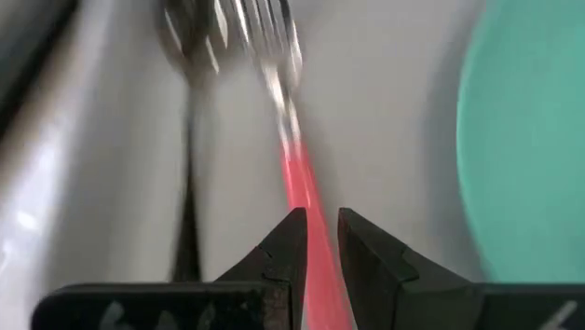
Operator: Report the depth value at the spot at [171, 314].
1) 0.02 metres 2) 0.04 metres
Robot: 2
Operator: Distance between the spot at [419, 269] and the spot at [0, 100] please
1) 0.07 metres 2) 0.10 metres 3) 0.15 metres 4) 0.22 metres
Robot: 4
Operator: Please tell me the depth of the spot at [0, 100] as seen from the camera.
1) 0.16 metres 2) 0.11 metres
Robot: 1
